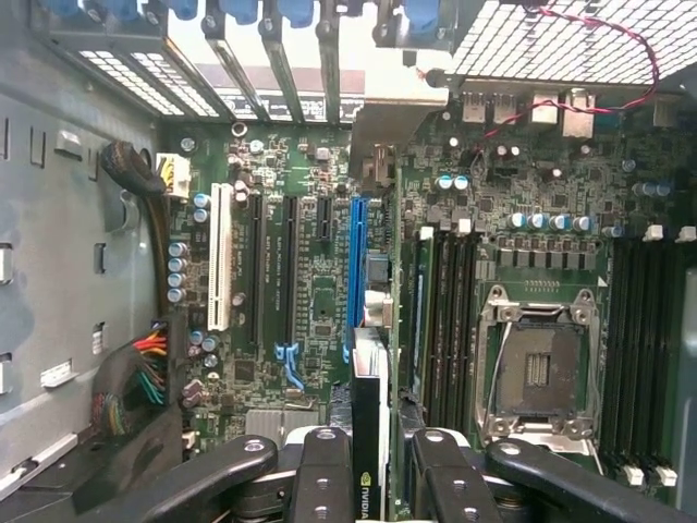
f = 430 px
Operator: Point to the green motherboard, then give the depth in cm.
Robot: (316, 300), 26.5 centimeters
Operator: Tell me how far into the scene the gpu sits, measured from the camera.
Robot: 12.6 centimeters
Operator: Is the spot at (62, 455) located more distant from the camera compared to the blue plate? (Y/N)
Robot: Not found
